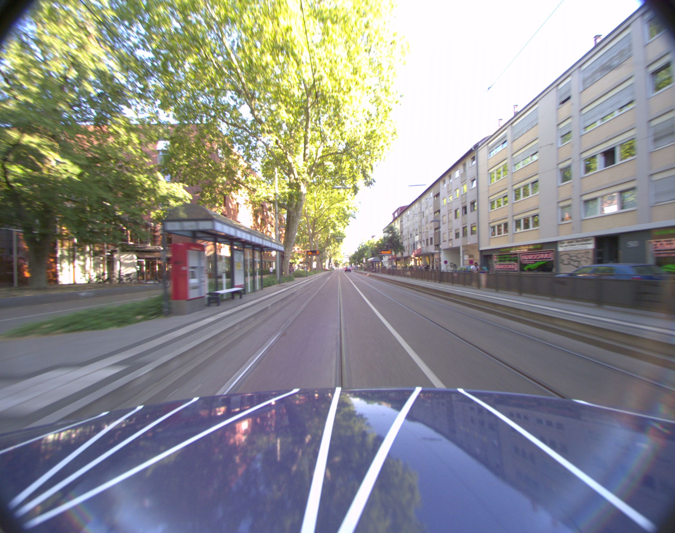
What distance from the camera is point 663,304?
5.26 metres

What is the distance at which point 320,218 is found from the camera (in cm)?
4590

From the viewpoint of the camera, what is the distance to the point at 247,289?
12.9 metres

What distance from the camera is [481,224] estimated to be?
26.7 metres

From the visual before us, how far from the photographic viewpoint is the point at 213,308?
8.34m

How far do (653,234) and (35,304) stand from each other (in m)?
28.9

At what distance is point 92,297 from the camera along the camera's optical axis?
11.9m

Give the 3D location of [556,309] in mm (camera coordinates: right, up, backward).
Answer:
(6440, -1187, -7000)

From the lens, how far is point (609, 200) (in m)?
14.3

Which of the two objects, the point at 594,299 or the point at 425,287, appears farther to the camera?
the point at 425,287

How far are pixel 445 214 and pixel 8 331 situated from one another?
40409 millimetres

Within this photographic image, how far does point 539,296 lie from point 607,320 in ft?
10.4

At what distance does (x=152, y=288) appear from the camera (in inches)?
618

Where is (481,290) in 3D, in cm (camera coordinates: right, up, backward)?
(726, -105, -1204)

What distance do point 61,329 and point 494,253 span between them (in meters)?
29.9

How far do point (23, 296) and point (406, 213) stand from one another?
58.6 meters

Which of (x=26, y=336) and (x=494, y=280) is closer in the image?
(x=26, y=336)

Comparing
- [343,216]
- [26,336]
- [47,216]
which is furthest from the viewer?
[343,216]

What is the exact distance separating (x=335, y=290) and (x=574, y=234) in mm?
16731

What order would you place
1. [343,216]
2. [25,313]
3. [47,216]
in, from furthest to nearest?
1. [343,216]
2. [47,216]
3. [25,313]

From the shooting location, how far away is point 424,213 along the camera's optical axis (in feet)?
148

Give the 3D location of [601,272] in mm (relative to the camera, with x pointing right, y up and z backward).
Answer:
(12754, -164, -11513)

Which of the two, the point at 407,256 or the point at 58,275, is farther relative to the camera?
the point at 407,256
